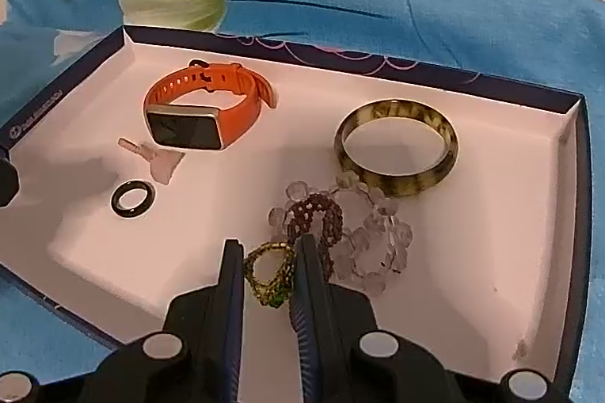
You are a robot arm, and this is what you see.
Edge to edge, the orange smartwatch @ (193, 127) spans 2.9 inches.
